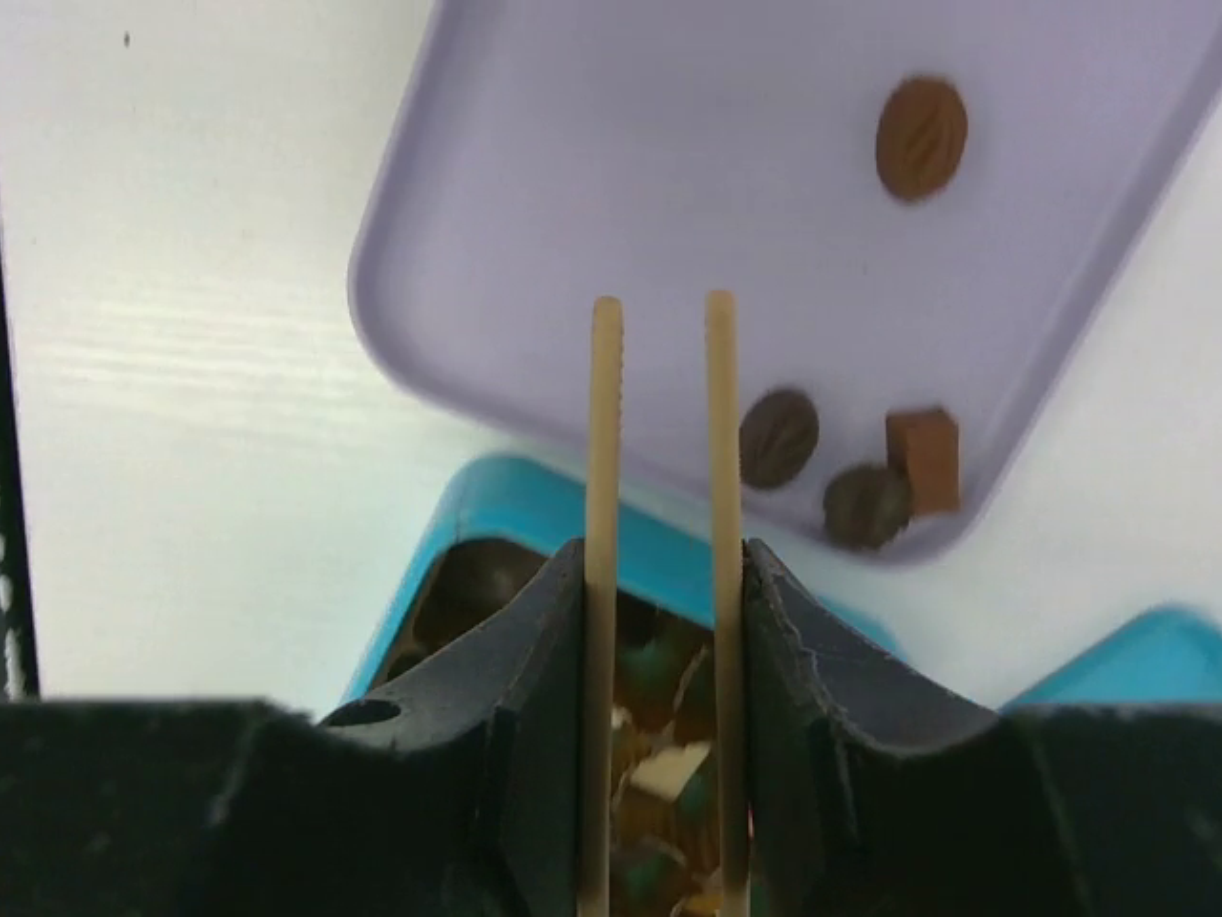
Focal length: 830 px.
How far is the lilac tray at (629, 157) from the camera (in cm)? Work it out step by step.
Actual span ≈ 24.3 cm
Edges: (352, 280), (1110, 280)
Span in the image = 1110 - 352 = 758 px
Depth = focal length × actual span / span in the image = 830 × 24.3 / 758 = 26.6 cm
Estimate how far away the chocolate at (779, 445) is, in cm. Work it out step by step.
Actual span ≈ 3.2 cm
Edges: (779, 390), (779, 486)
Span in the image = 486 - 390 = 96 px
Depth = focal length × actual span / span in the image = 830 × 3.2 / 96 = 27.7 cm
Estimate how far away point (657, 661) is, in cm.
26.4
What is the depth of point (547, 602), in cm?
10.8
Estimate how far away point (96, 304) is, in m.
0.245
